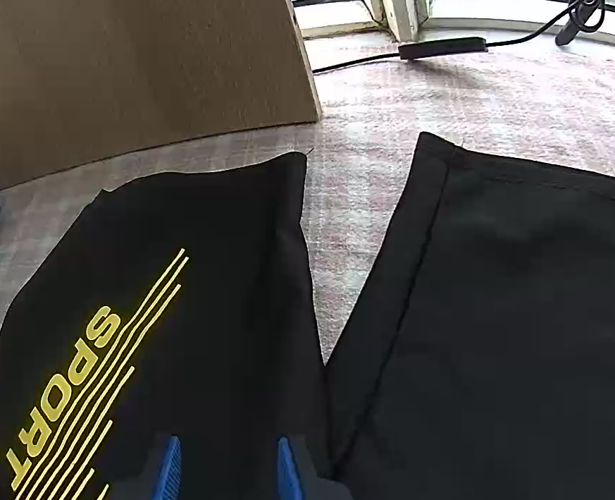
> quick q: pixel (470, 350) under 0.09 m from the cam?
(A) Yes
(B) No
B
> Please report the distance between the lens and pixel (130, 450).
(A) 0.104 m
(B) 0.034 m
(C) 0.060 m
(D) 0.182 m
D
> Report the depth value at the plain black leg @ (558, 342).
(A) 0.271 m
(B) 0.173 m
B
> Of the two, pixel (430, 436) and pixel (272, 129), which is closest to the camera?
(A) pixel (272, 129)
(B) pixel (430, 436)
B
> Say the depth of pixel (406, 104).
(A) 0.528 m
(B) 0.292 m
B
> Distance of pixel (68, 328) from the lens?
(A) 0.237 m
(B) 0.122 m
A
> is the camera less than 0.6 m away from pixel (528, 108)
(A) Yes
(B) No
A
